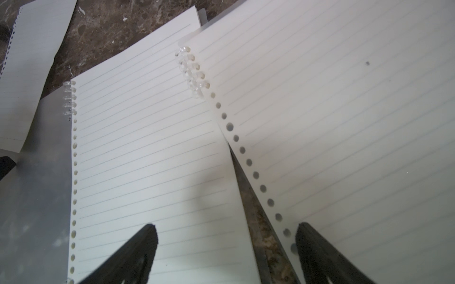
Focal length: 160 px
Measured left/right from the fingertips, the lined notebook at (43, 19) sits 31.5 centimeters left.
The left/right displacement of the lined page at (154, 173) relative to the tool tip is 6.5 centimeters left.
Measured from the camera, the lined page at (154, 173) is 14.2 centimeters away.
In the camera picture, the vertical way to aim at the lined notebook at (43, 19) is up.
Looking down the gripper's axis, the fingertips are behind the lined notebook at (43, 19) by 26.3 centimeters.
